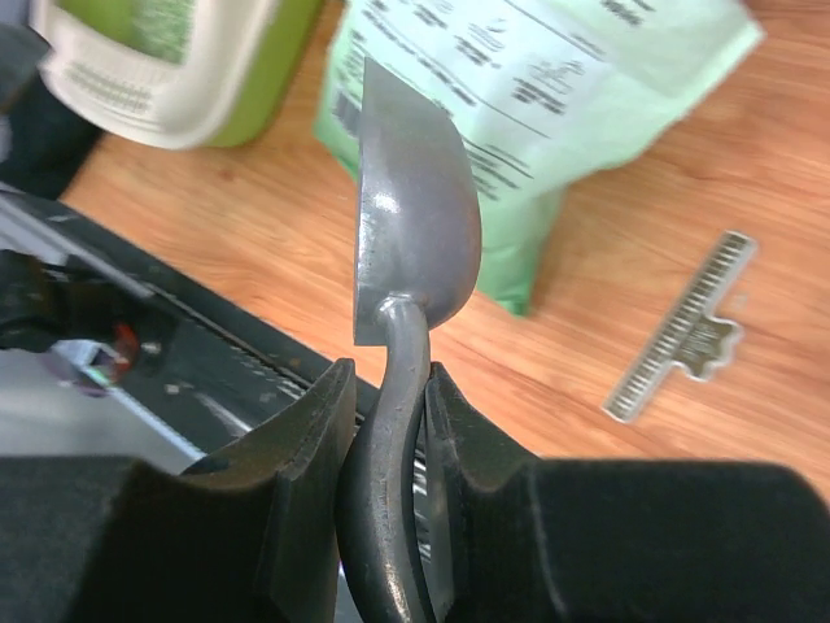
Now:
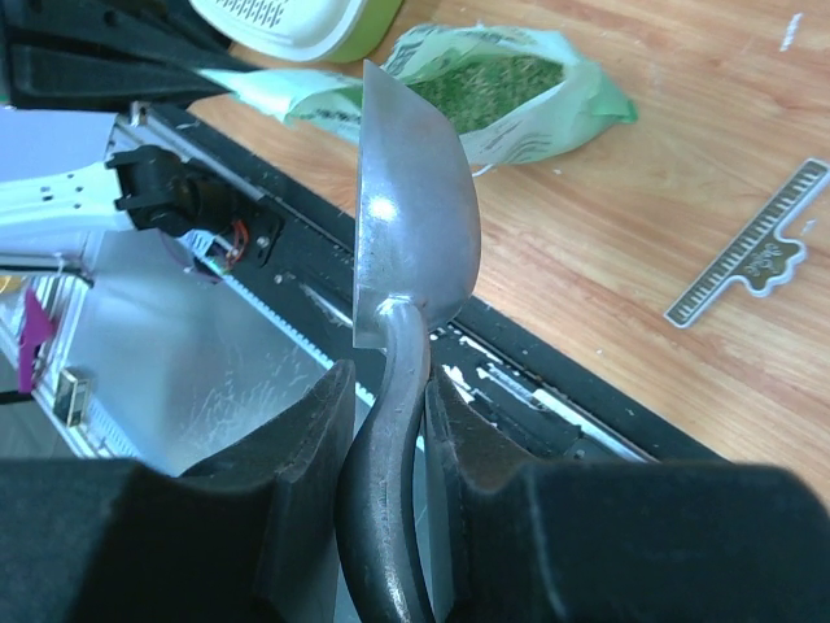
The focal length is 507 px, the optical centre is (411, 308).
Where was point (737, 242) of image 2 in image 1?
[667, 322]
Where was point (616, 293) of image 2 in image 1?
[548, 386]
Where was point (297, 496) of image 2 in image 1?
on the gripper
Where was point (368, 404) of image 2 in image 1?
hidden
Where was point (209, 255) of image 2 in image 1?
[92, 364]
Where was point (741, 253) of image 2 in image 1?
[674, 336]
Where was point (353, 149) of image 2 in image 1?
[247, 239]
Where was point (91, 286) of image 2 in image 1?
out of view
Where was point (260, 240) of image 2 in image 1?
[146, 346]
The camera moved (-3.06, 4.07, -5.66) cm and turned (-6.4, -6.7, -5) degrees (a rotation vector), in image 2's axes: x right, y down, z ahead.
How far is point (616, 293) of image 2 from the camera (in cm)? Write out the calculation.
Match in image 1: (548, 386)
Lens distortion: small
Corrected for the turn = (548, 386) rotated by (6.4, 6.7, 5) degrees = (607, 345)
Parallax in y = 345 - 293 = 52 px
Pixels from centre = 345 - 308 = 37 px
Depth = (focal length * move down - pixels from centre * move ahead) / parallax = (507 * 4.07 - 37 * (-5.66)) / 52 = (2063.49 - (-209.42)) / 52 = 2272.91 / 52 = 43.7 cm
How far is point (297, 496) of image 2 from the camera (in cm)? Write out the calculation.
Match in image 1: it moves with the camera, so can't triangulate
Depth by eye ≈ 7.2 cm
